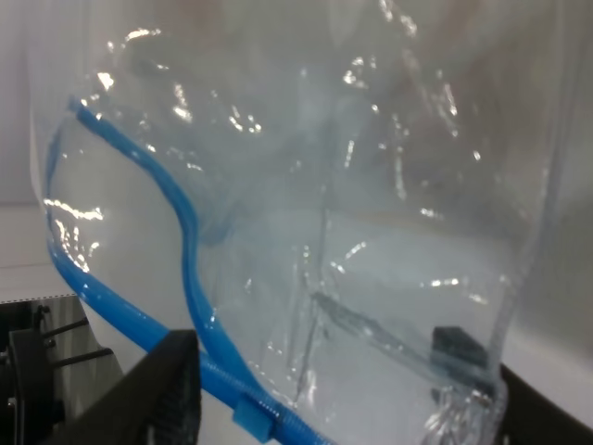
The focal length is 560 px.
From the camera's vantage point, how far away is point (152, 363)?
10.6cm

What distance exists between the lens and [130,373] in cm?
9.6

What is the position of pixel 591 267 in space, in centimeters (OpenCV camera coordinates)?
(5.7, 0.8, 10.8)

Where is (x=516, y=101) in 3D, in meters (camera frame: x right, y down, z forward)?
(0.049, -0.028, 0.125)

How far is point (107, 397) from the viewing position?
9.2cm

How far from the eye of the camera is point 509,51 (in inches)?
4.90

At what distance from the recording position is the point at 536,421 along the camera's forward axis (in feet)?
0.284

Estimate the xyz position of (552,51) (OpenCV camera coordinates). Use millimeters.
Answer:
(54, -36, 117)

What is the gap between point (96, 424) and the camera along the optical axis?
3.35 inches

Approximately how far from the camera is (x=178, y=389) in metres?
0.110

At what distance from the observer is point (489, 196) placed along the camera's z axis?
0.451ft

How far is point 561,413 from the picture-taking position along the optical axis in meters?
0.084
